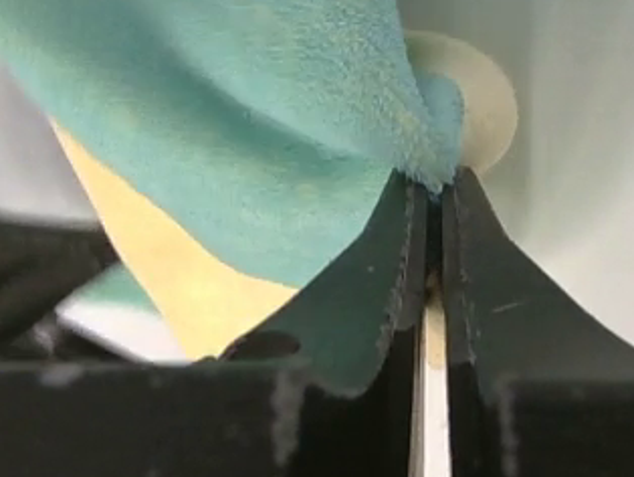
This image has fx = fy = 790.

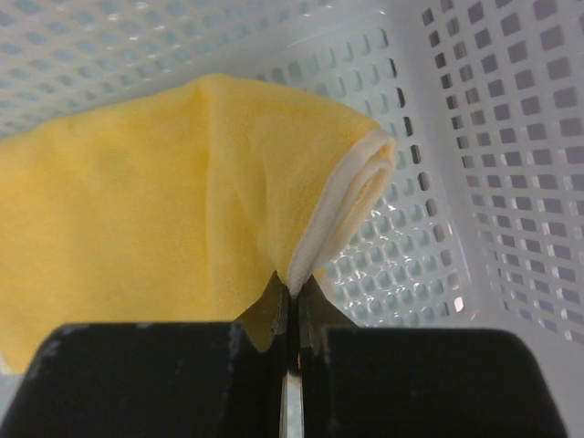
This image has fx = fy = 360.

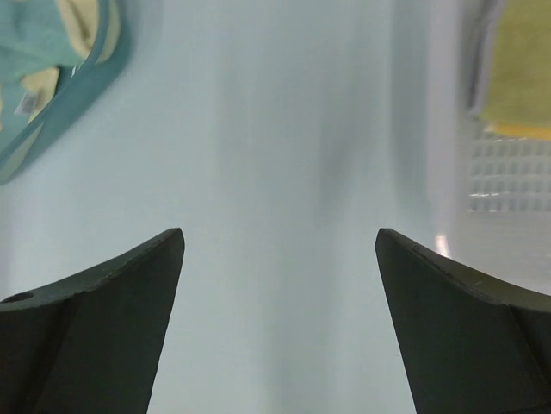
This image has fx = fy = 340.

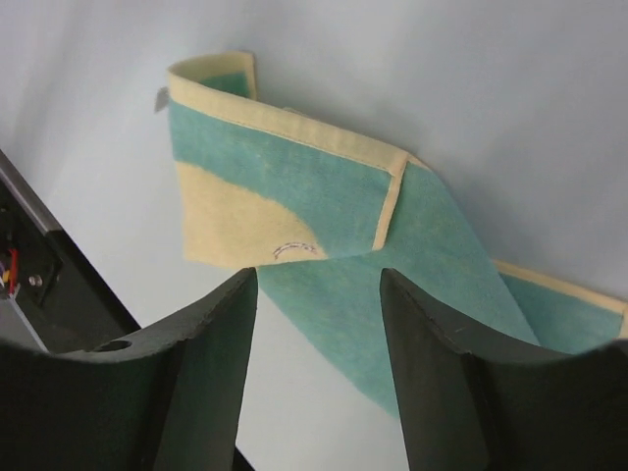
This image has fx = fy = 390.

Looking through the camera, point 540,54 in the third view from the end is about 13.0 centimeters away.
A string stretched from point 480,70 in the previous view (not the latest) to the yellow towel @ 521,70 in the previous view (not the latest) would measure 3.3 centimeters.
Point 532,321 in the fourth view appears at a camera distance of 22.8 centimeters.
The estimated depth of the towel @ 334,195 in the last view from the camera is 25.7 centimeters.
